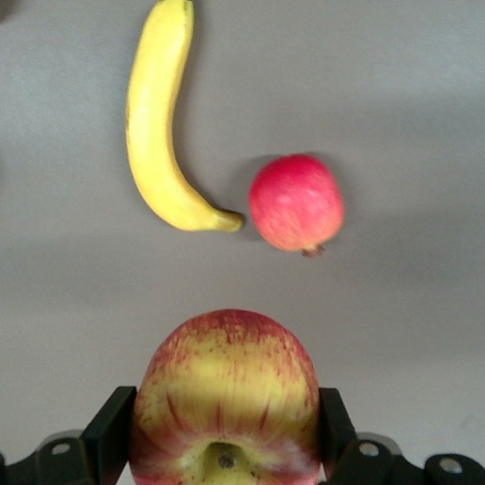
For a two-finger grasp, how wide is the pomegranate located at (295,197)? In millimeters, please. Roughly is fine.
Answer:
Around 73 millimeters across.
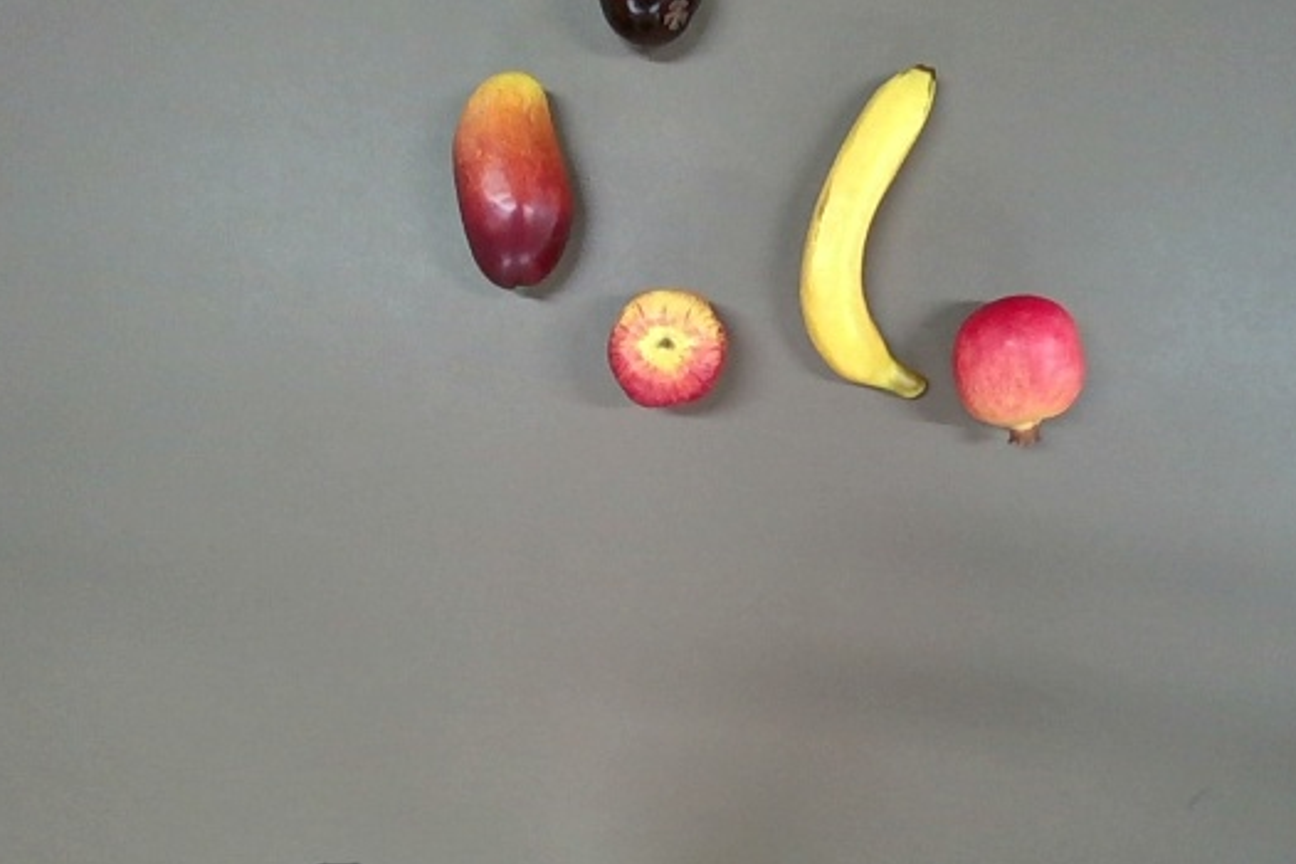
For a two-finger grasp, how wide is the apple located at (667,336)? In millimeters, please. Roughly is fine.
Answer:
Around 69 millimeters across.
